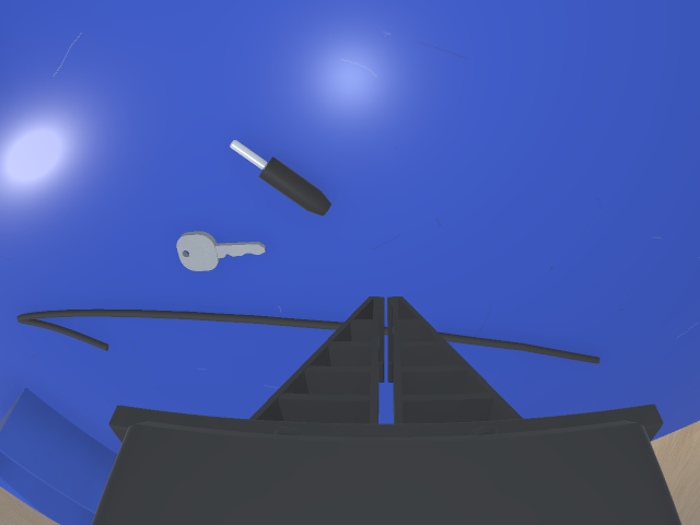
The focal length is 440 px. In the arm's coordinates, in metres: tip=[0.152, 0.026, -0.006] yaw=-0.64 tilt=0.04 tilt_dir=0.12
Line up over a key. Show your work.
Key: at (210, 251)
Where the gripper would land: (379, 184)
Gap right in the image ≈ -0.083 m
Gap up in the image ≈ -0.031 m
Image right, in the arm's axes = (cos(yaw), sin(yaw)) = (cos(-0.64), sin(-0.64)) = (0.802, -0.597)
Image up, in the arm's axes = (-sin(yaw), cos(yaw)) = (0.597, 0.802)
Move = gap right · image right + gap up · image up = -0.083 · (0.802, -0.597) + (-0.031) · (0.597, 0.802) = (-0.085, 0.025) m
Target = tip + move = (0.152, 0.026) + (-0.085, 0.025) = (0.067, 0.051) m
Length of the move = √((-0.085)² + 0.025²) = 0.089 m
Lined up already (within 0.02 m)? 0.089 ≥ 0.02, so no
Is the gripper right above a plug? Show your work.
Plug: at (287, 182)
Where the gripper would land: (379, 184)
Gap right in the image ≈ -0.040 m
Gap up in the image ≈ 0.007 m
Image right, in the arm's axes = (cos(yaw), sin(yaw)) = (cos(-0.64), sin(-0.64)) = (0.802, -0.597)
Image up, in the arm's axes = (-sin(yaw), cos(yaw)) = (0.597, 0.802)
Move = gap right · image right + gap up · image up = -0.040 · (0.802, -0.597) + 0.007 · (0.597, 0.802) = (-0.028, 0.029) m
Target = tip + move = (0.152, 0.026) + (-0.028, 0.029) = (0.124, 0.055) m
Length of the move = √((-0.028)² + 0.029²) = 0.040 m
Lined up (within 0.02 m)? 0.040 ≥ 0.02, so no
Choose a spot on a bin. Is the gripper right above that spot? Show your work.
Bin: at (48, 461)
Where the gripper would land: (379, 184)
Gap right in the image ≈ -0.272 m
Gap up in the image ≈ -0.196 m
Image right, in the arm's axes = (cos(yaw), sin(yaw)) = (cos(-0.64), sin(-0.64)) = (0.802, -0.597)
Image up, in the arm's axes = (-sin(yaw), cos(yaw)) = (0.597, 0.802)
Move = gap right · image right + gap up · image up = -0.272 · (0.802, -0.597) + (-0.196) · (0.597, 0.802) = (-0.335, 0.005) m
Target = tip + move = (0.152, 0.026) + (-0.335, 0.005) = (-0.183, 0.031) m
Length of the move = √((-0.335)² + 0.005²) = 0.335 m
Lined up (within 0.02 m)? 0.335 ≥ 0.02, so no
